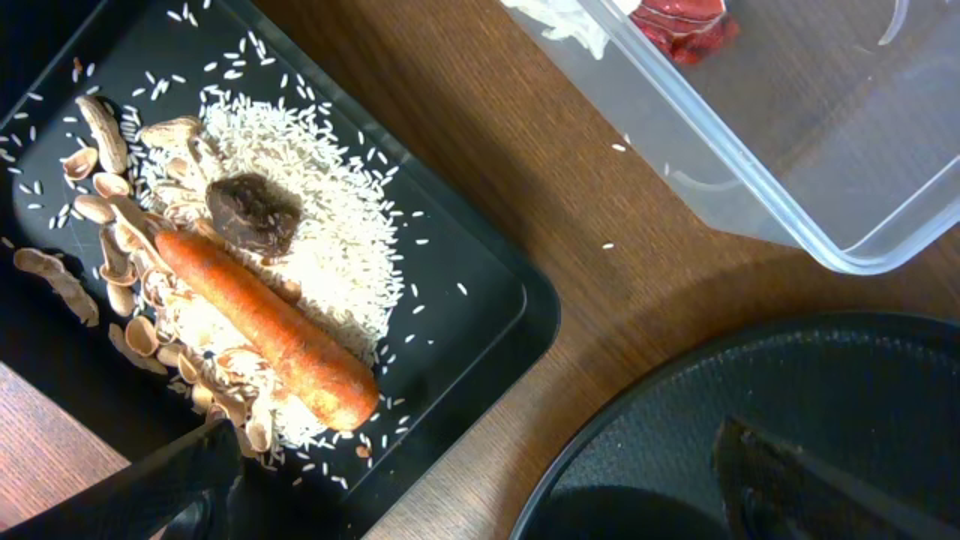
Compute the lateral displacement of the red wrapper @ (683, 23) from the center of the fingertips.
right by 94 mm
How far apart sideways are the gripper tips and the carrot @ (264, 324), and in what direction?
left by 100 mm
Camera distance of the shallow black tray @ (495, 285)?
about 250 mm
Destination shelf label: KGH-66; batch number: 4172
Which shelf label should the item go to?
The item should go to the shelf labelled KGH-66.
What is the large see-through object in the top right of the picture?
It is a clear plastic container.
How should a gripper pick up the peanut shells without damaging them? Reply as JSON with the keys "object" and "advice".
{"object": "peanut shells", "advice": "Grip them lightly, a few at a time, because the dry shells crack easily."}
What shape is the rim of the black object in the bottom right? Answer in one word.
Round
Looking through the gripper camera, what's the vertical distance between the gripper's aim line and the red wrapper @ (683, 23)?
up by 77 mm
